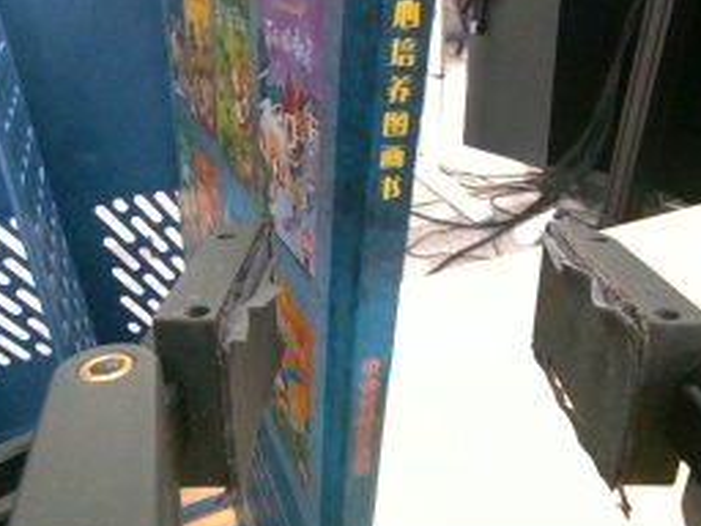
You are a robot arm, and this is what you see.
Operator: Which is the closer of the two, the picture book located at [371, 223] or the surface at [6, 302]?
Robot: The picture book located at [371, 223].
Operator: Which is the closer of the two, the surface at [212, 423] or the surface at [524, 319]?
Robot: The surface at [212, 423].
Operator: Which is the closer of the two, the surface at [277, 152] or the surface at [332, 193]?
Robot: The surface at [332, 193].
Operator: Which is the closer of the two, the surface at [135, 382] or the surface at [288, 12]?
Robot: The surface at [135, 382].
